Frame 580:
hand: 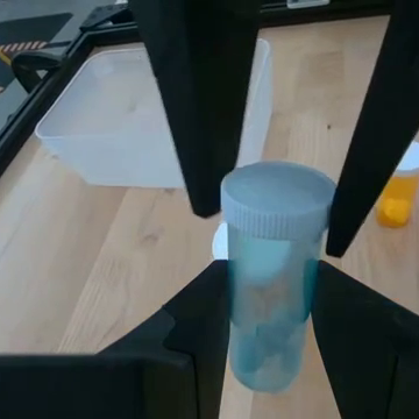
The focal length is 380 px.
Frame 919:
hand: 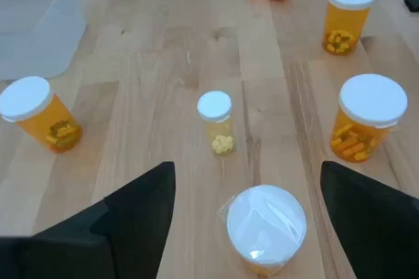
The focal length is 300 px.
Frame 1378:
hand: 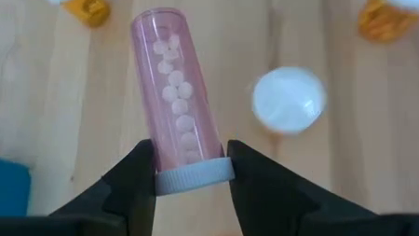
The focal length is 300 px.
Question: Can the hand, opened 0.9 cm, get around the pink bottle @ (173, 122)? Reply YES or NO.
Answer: NO.

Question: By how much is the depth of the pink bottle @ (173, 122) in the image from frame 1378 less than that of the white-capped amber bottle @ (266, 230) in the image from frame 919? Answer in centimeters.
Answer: 6.6 cm.

